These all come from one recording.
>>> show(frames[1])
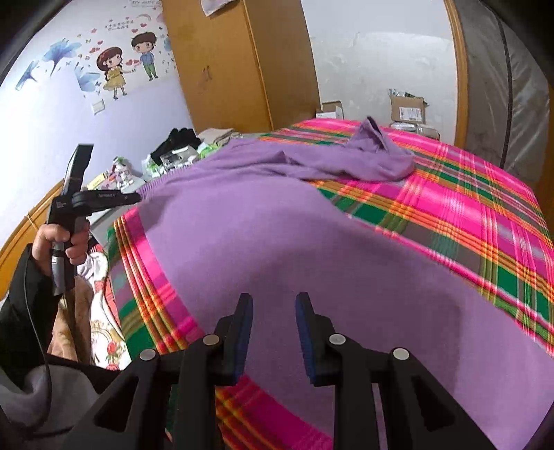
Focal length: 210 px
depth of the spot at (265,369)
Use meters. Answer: About 0.137 m.
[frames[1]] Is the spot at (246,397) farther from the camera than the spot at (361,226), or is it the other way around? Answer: The spot at (361,226).
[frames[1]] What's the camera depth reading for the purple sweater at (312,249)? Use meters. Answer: About 0.209 m.
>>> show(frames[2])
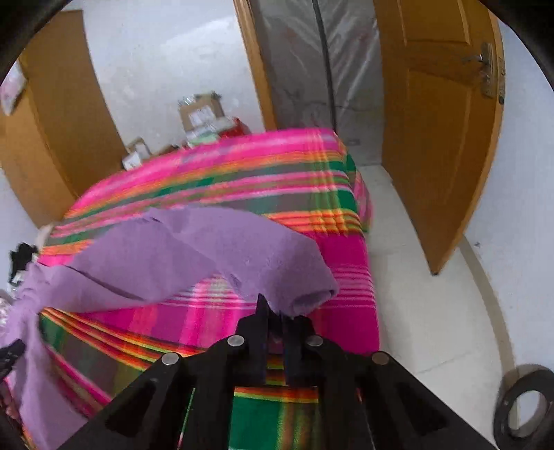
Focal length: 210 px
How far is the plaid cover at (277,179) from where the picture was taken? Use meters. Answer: About 0.256 m.
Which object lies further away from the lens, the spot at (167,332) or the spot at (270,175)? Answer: The spot at (270,175).
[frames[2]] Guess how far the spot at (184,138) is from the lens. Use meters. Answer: About 1.096 m.
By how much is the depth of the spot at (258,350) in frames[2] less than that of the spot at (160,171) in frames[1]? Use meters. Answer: 0.855 m.
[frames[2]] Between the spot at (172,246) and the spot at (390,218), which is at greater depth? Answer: The spot at (390,218).
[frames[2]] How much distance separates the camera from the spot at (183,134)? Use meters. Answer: About 1.077 m.
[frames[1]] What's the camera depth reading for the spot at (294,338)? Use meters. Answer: About 0.151 m.
